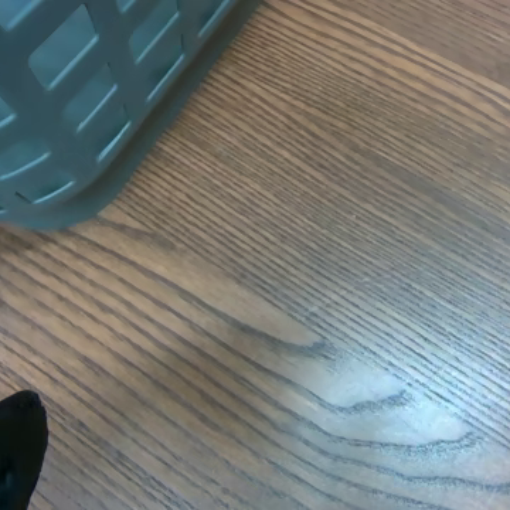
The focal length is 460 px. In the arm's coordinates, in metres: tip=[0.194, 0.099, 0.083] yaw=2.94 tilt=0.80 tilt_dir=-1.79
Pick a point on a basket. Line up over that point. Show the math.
Basket: at (71, 101)
Going straight down, the gripper lands at: (275, 419)
Error right in the picture ≈ -0.060 m
Error up in the picture ≈ 0.085 m
Picture right, in the arm's axes = (cos(yaw), sin(yaw)) = (cos(2.94), sin(2.94)) = (-0.980, 0.200)
Picture up, in the arm's axes = (-sin(yaw), cos(yaw)) = (-0.200, -0.980)
Move = error right × picture right + error up × picture up = -0.060 × (-0.980, 0.200) + 0.085 × (-0.200, -0.980) = (0.042, -0.095) m
New position = tip + move = (0.194, 0.099) + (0.042, -0.095) = (0.236, 0.004) m
Length of the move = √(0.042² + (-0.095)²) = 0.104 m
Lined up already (within 0.02 m)? 0.104 ≥ 0.02, so no
